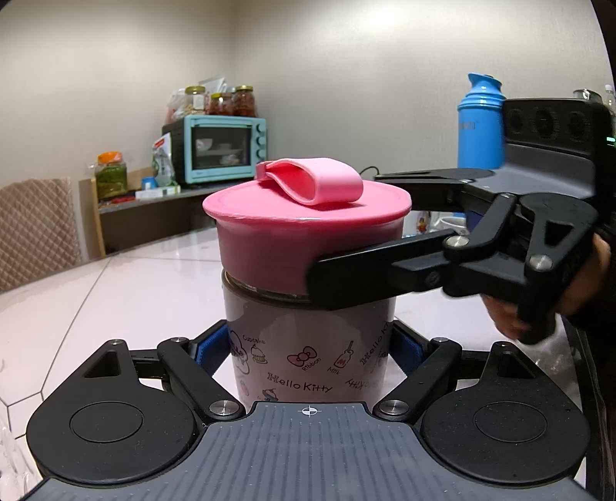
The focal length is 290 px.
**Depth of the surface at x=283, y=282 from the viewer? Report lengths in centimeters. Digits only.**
9.0

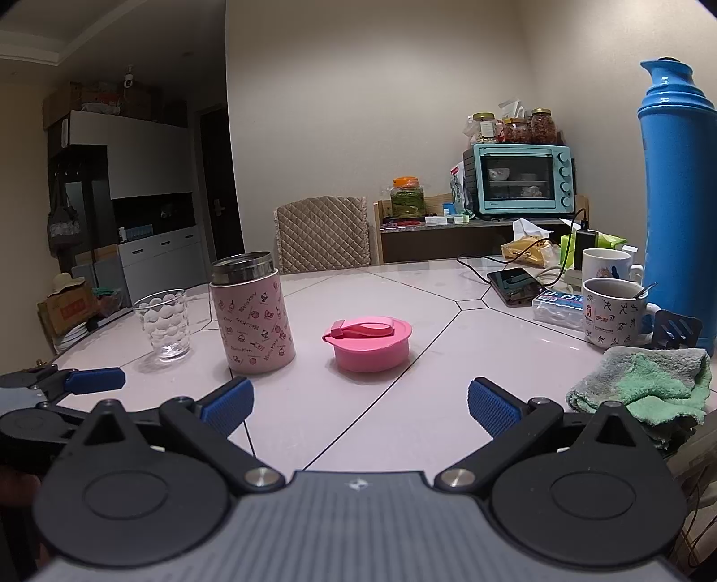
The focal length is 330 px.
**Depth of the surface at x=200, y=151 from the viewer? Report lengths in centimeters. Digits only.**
284.1

